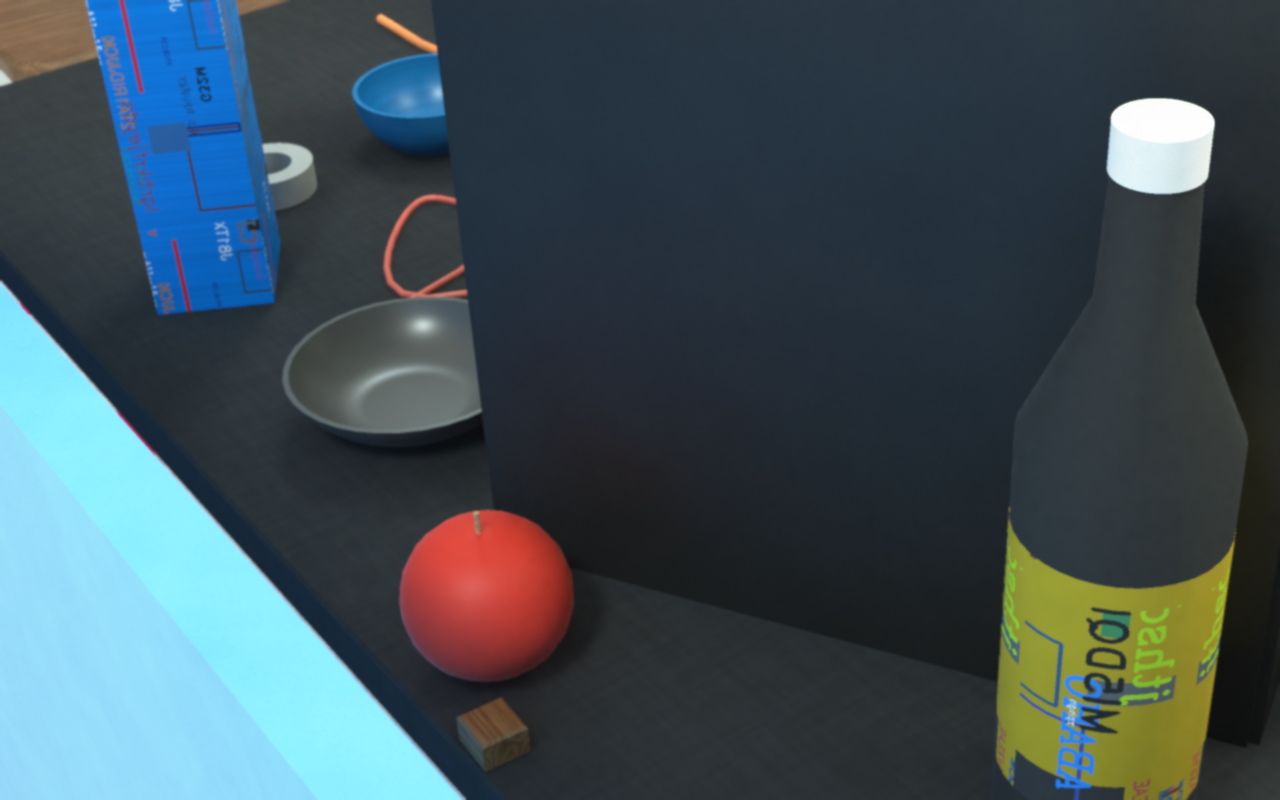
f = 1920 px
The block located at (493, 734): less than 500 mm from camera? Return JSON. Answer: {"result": false}
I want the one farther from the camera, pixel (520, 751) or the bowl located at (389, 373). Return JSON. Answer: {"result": "bowl located at (389, 373)"}
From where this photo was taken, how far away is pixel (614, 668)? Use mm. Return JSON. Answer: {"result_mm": 838}
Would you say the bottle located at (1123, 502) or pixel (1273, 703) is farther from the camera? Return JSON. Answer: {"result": "pixel (1273, 703)"}
